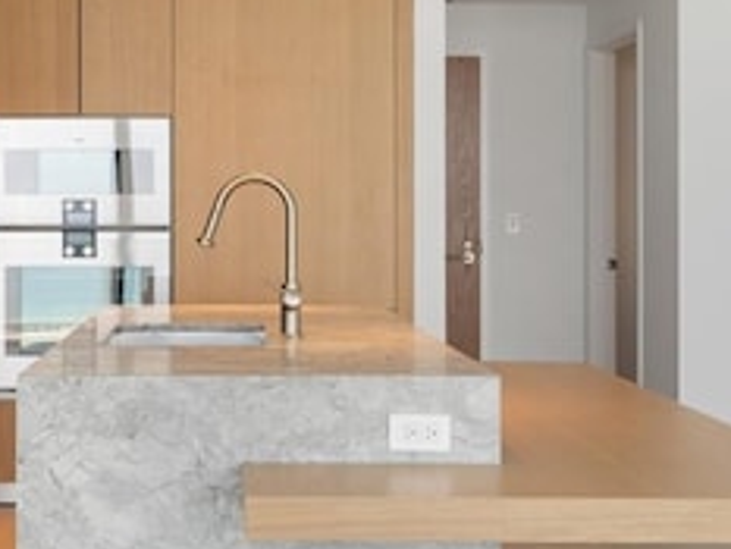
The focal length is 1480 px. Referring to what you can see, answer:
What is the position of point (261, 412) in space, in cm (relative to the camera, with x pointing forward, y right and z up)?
(249, -18, -23)

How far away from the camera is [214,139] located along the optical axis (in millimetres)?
5567

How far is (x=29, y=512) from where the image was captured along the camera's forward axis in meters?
2.46

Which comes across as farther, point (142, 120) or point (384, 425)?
point (142, 120)

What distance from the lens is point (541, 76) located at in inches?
326

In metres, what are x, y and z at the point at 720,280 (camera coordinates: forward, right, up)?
(6.57, 1.50, -0.03)

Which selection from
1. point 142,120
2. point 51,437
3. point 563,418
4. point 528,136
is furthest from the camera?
point 528,136

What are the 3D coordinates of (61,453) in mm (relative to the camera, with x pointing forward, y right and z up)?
(2466, -514, -303)

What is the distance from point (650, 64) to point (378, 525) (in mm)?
5031

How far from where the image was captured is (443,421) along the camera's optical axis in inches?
98.1

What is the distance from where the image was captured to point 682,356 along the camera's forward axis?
6.53 metres

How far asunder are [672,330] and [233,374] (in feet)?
14.4

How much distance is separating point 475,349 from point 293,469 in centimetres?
604

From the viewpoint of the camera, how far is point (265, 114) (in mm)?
5589

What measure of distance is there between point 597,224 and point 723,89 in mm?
1791

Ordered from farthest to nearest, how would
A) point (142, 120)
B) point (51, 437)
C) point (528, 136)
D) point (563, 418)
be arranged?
point (528, 136)
point (142, 120)
point (563, 418)
point (51, 437)

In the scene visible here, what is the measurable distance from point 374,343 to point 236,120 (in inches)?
103

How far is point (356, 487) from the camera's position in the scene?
2317 mm

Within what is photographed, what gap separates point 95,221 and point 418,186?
123 centimetres

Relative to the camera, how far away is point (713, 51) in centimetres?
651

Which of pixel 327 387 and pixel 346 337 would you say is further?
pixel 346 337

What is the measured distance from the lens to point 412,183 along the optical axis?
5.64 meters

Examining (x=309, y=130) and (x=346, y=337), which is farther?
(x=309, y=130)
